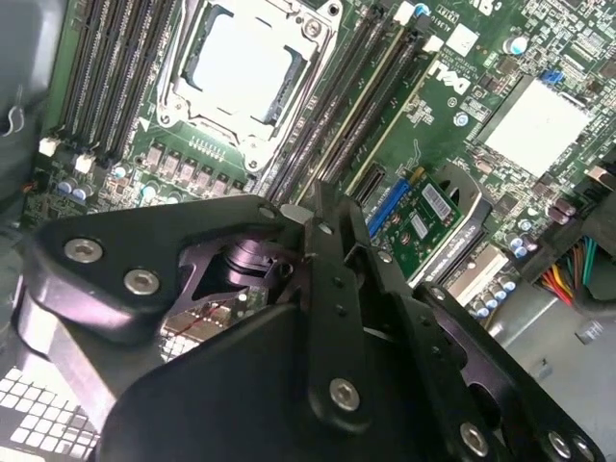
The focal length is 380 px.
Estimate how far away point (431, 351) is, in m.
0.084
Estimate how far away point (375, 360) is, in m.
0.085
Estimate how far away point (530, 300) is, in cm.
26.2
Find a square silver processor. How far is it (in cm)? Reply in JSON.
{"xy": [537, 122], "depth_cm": 20.9}
